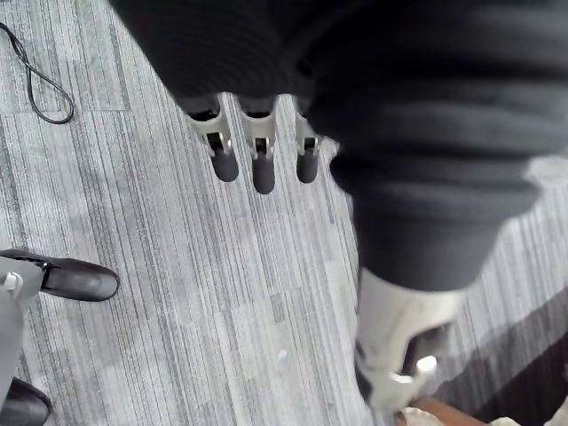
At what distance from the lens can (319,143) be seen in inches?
5.89

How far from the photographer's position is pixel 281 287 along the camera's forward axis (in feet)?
2.199

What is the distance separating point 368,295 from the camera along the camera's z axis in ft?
0.244

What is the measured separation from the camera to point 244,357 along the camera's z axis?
1.996 feet

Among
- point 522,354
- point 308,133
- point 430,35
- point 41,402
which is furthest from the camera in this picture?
point 522,354

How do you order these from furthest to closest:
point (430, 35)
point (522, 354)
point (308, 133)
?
1. point (522, 354)
2. point (308, 133)
3. point (430, 35)

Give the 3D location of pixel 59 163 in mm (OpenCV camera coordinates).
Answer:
(-425, -106, 491)

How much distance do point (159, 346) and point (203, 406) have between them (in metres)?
0.160

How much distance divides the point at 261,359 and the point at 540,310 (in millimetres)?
1535

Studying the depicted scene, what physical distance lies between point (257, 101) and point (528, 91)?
92 mm

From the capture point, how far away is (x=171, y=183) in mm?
576

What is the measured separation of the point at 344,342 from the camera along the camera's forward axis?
75.0 cm

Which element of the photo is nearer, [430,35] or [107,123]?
[430,35]

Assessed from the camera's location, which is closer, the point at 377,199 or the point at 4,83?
the point at 377,199

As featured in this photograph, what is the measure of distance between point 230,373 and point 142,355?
18.4 centimetres

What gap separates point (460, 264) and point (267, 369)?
666mm

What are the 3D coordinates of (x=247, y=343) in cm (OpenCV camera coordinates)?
(-10.2, 27.7, 61.4)

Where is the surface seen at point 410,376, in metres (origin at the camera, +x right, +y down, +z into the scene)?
(0.034, 0.045, 0.078)

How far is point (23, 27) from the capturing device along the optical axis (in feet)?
1.584

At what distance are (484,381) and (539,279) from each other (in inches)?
29.23

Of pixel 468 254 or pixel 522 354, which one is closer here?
pixel 468 254

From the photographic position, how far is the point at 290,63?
6.3 cm

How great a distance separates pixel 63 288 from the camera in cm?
46.7
